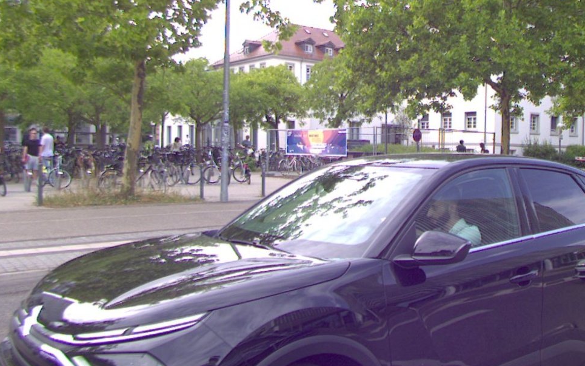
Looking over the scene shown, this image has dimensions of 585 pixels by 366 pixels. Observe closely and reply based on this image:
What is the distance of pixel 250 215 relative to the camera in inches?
152

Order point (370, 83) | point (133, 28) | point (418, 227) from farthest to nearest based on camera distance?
point (370, 83) → point (133, 28) → point (418, 227)

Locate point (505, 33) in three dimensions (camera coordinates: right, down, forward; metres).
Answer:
(5.96, -4.02, 16.11)

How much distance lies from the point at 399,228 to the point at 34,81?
73.3 ft

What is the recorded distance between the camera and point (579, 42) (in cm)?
1676

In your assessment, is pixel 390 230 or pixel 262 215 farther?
pixel 390 230

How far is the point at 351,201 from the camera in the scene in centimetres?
356

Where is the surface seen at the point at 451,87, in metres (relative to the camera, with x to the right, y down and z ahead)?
(5.57, -3.20, 20.41)

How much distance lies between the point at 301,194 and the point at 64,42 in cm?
1038

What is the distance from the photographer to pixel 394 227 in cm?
441

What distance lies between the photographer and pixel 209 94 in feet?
111

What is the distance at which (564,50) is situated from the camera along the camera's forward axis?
19756 mm

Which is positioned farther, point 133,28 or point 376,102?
point 376,102

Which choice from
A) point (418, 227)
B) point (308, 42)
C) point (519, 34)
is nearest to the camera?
point (418, 227)

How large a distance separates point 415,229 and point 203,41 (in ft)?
39.6

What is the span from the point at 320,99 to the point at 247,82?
6724mm

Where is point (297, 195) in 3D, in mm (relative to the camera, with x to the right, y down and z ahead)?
(49, 80, 3951)

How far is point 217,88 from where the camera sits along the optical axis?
3350cm

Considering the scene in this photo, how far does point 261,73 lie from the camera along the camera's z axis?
3701 cm

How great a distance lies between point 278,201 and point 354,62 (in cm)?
1739

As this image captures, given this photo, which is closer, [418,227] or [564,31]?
[418,227]

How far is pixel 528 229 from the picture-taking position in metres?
4.22

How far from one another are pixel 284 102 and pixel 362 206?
33.0 metres
